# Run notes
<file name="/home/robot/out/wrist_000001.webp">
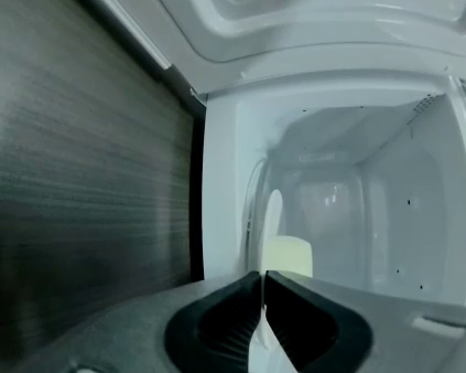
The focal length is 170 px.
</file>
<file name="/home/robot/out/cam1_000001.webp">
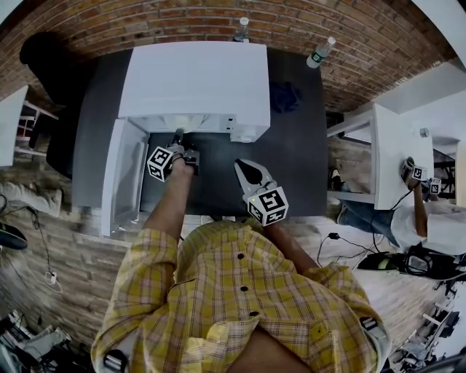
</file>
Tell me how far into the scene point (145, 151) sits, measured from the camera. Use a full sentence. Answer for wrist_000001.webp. Seen from the camera, point (145, 151) lies at a depth of 105 mm.
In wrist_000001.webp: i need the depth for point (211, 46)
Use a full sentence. Looking through the camera, point (211, 46) is about 86 mm away.
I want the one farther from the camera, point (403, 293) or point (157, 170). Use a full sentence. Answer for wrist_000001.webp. Comparing point (403, 293) with point (157, 170), the object at greater depth is point (403, 293).
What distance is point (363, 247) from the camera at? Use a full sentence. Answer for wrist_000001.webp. The depth at point (363, 247) is 281 mm.
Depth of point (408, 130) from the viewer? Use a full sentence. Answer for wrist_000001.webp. Seen from the camera, point (408, 130) lies at a depth of 123 mm.
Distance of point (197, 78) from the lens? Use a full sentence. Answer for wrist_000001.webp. From where the picture was taken, point (197, 78) is about 111 mm away.
